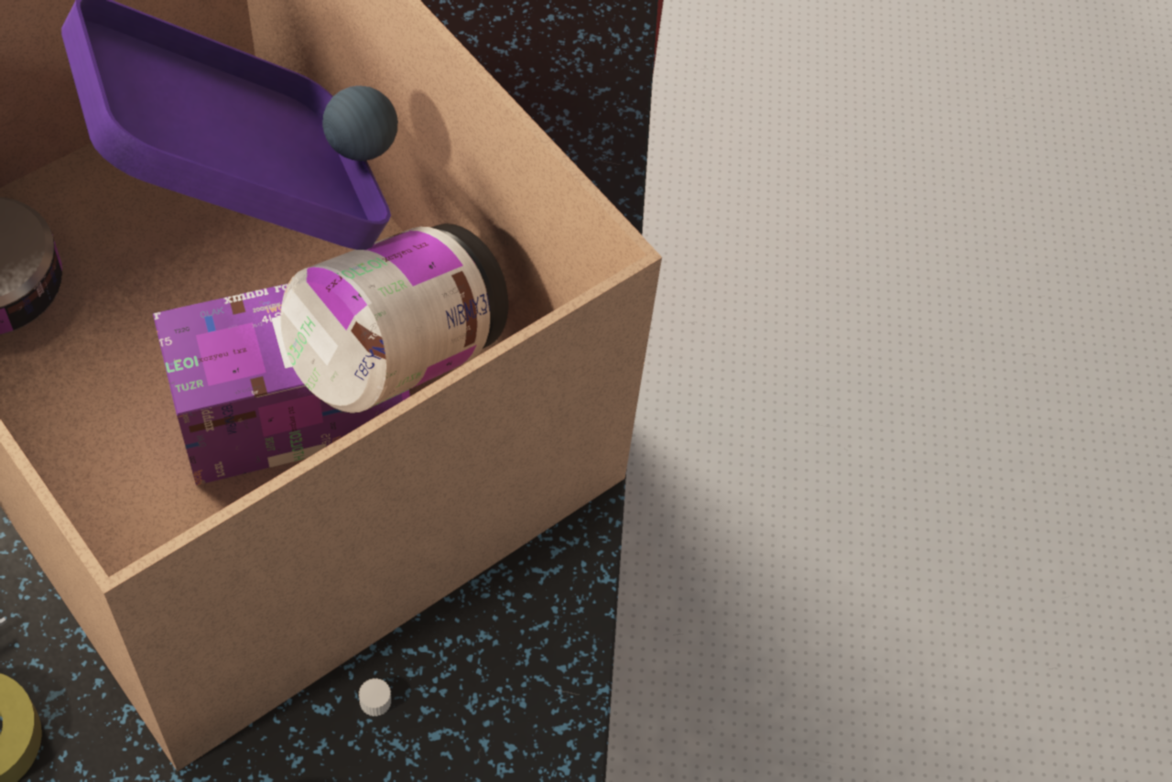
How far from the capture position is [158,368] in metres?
1.029

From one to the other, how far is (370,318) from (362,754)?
9.34 inches

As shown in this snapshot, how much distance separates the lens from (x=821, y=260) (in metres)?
2.045

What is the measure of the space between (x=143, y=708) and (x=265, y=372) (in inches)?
7.48

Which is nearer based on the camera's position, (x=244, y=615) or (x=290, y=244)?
(x=244, y=615)

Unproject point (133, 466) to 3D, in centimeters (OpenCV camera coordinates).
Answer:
(-26.1, 4.3, 99.3)

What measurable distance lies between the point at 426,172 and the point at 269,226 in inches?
5.34

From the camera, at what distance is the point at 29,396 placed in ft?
3.325

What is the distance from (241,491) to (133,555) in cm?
7.0

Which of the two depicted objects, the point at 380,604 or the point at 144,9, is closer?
the point at 380,604

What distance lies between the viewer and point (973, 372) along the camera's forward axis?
1.975 meters

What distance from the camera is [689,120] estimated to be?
214.7cm

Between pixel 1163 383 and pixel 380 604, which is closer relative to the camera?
pixel 380 604

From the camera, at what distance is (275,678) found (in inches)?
35.35

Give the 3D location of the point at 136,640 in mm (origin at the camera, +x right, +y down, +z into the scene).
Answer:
(-200, 111, 767)

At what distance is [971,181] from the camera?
212.3cm

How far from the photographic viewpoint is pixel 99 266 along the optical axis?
41.91 inches
